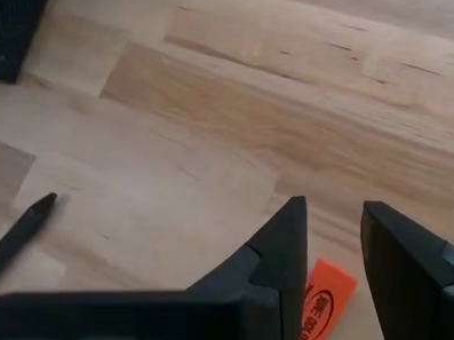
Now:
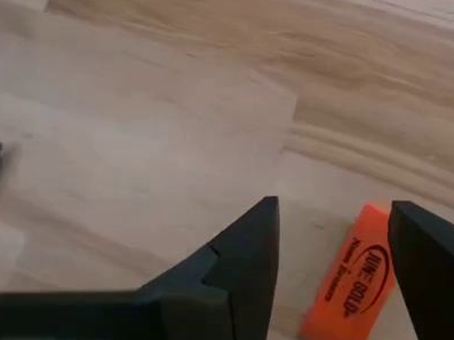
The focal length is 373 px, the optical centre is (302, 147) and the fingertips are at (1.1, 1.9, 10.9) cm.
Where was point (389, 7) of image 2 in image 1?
[349, 114]
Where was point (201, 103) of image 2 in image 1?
[207, 174]
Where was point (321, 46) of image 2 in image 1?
[299, 139]
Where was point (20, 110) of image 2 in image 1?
[72, 169]
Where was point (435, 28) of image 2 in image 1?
[381, 132]
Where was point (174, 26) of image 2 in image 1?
[192, 116]
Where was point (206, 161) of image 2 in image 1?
[207, 218]
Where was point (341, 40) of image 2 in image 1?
[313, 136]
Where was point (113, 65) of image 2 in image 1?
[145, 141]
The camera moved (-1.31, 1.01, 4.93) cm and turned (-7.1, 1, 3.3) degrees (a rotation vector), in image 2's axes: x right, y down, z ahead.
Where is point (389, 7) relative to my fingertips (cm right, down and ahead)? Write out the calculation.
Same point in image 1: (349, 114)
Lens distortion: small
Without the rotation = (349, 114) rotated by (7.1, -1, -3.3) degrees = (340, 64)
Disparity in y = 64 − 7 = 57 px
Pixels from centre = 64 − 147 = -83 px
Depth = (focal length × move down − pixels from centre × move ahead) / disparity = (373 × 1.01 − (-83) × 4.93) / 57 = (376.73 − (-409.19)) / 57 = 785.92 / 57 = 13.8 cm
Right of the camera = (x − centre x) × depth / focal length = (389 − 302) × 13.8 / 373 = 3.2 cm
Down from the camera = (y − centre y) × depth / focal length = (7 − 147) × 13.8 / 373 = -5.2 cm
Offset = (right, down, depth) − fingertips = (3.2, -5.2, 13.8) − (1.1, 1.9, 10.9) = (2.1, -7.1, 2.9) cm
Is that point where the fingertips would close? no
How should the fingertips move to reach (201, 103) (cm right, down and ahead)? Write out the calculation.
Same point in image 1: (207, 174)
Lens distortion: small
Without the rotation = (207, 174) rotated by (7.1, -1, -3.3) degrees = (201, 133)
Disparity in y = 133 − 103 = 30 px
Pixels from centre = 133 − 147 = -14 px
Depth = (focal length × move down − pixels from centre × move ahead) / disparity = (373 × 1.01 − (-14) × 4.93) / 30 = (376.73 − (-69.02)) / 30 = 445.75 / 30 = 14.9 cm
Right of the camera = (x − centre x) × depth / focal length = (201 − 302) × 14.9 / 373 = -4.0 cm
Down from the camera = (y − centre y) × depth / focal length = (103 − 147) × 14.9 / 373 = -1.8 cm
Offset = (right, down, depth) − fingertips = (-4.0, -1.8, 14.9) − (1.1, 1.9, 10.9) = (-5.1, -3.7, 4.0) cm
Is that point where the fingertips would close? no
